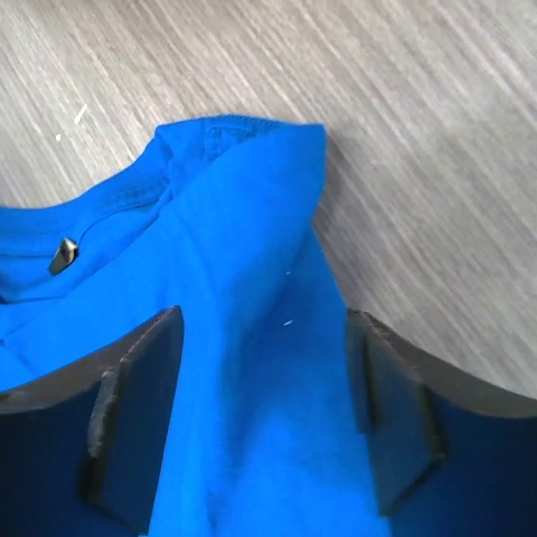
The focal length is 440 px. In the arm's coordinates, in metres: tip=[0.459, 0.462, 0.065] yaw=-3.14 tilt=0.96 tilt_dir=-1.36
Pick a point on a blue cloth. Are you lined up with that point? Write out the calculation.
Blue cloth: at (199, 228)
Spot straight below the gripper: (283, 317)
Error right in the image: about -0.029 m
Error up in the image: about 0.034 m
Image right, in the arm's axes = (cos(yaw), sin(yaw)) = (cos(-3.14), sin(-3.14)) = (-1.000, -0.002)
Image up, in the arm's axes = (-sin(yaw), cos(yaw)) = (0.002, -1.000)
Move = error right * image right + error up * image up = -0.029 * (-1.000, -0.002) + 0.034 * (0.002, -1.000) = (0.029, -0.034) m
Target = tip + move = (0.459, 0.462) + (0.029, -0.034) = (0.488, 0.428) m
Length of the move = sqrt(0.029^2 + (-0.034)^2) = 0.045 m
Lined up (within 0.02 m)? 0.045 >= 0.02, so no
